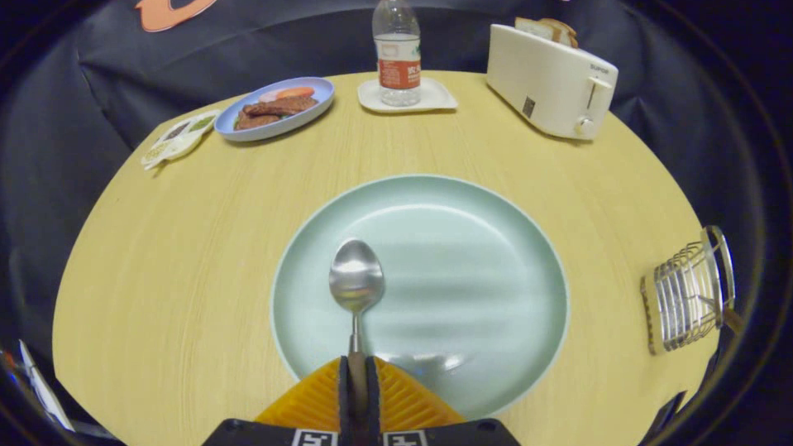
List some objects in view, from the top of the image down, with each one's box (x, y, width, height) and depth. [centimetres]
1. blue plate: [214, 77, 120, 65]; 38.2 cm
2. white square plate: [357, 77, 101, 36]; 35.2 cm
3. cooked meat: [243, 96, 75, 20]; 33.9 cm
4. light green plate: [271, 175, 298, 244]; 17.3 cm

